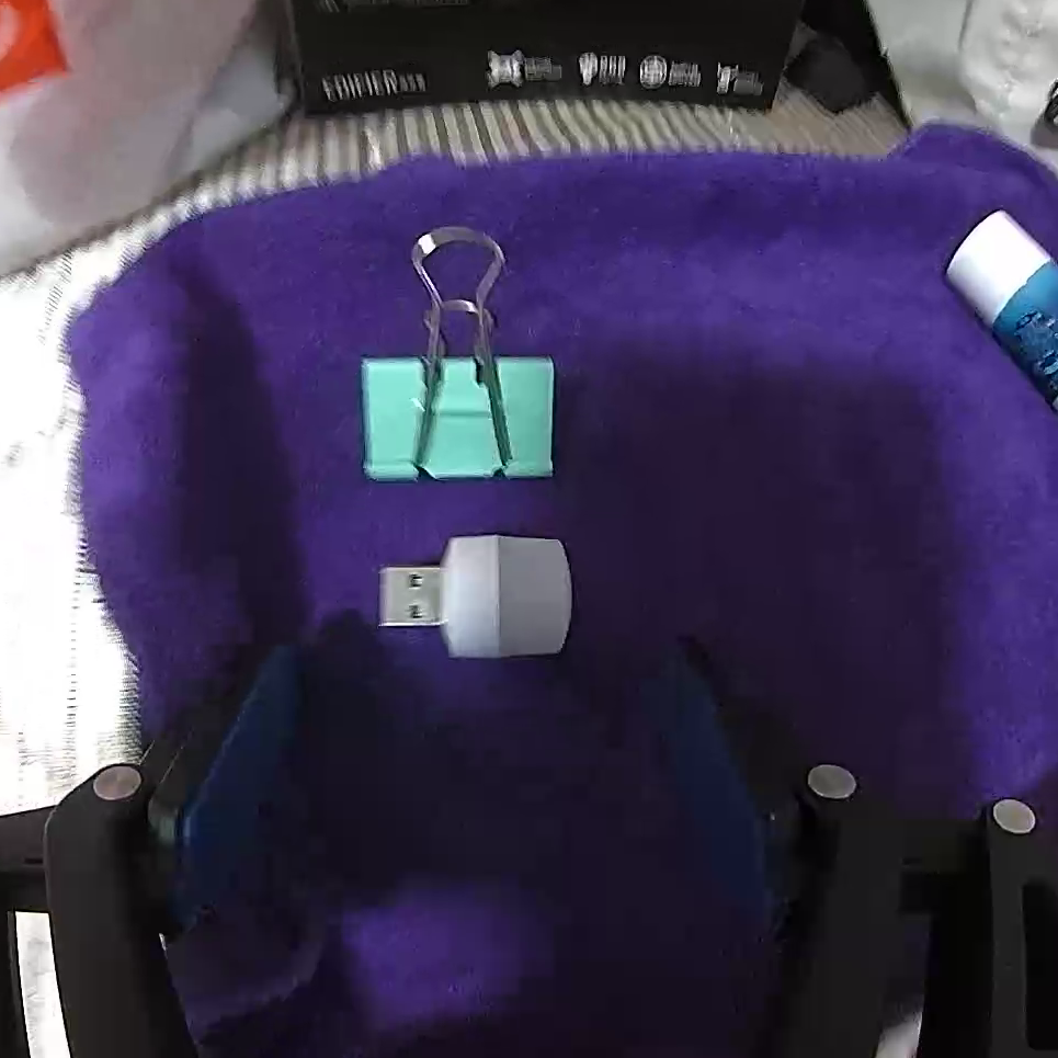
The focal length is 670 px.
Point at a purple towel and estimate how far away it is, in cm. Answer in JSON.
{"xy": [486, 923], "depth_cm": 10.6}
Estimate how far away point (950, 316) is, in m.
0.185
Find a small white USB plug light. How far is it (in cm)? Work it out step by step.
Position in the image: (498, 596)
Opposite edges: (380, 597), (571, 597)
Size in pixels = 571 − 380 = 191 px
Actual size ≈ 3.6 cm
Depth = focal length × actual size / size in pixels = 670 × 3.6 / 191 = 12.6 cm
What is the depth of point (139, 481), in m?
0.117
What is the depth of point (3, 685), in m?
0.130
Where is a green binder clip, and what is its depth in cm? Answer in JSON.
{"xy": [438, 419], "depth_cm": 14.6}
